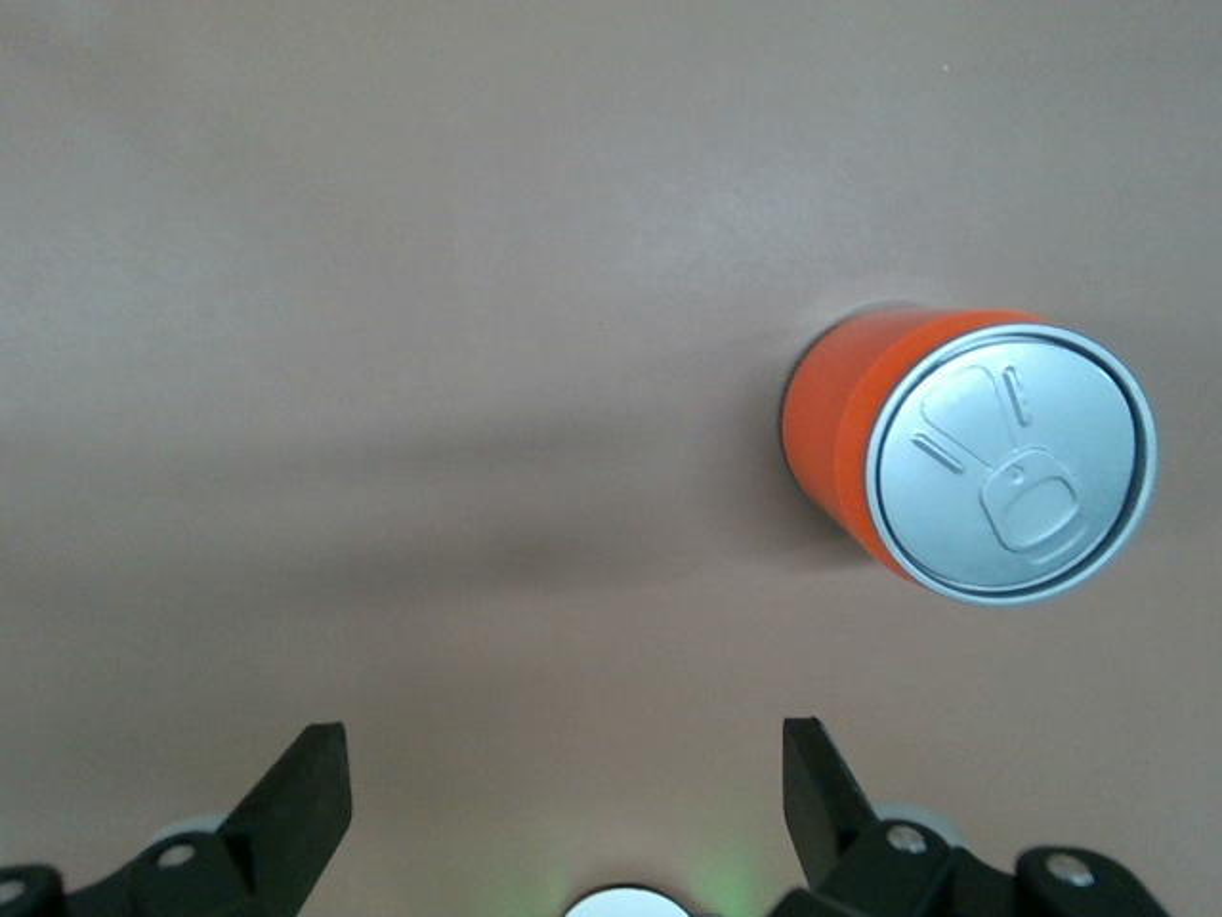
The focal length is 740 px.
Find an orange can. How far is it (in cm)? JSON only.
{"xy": [978, 444], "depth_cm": 41.7}
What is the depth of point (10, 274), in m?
0.615
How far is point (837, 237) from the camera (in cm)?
58.7
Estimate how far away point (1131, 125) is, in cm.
56.3
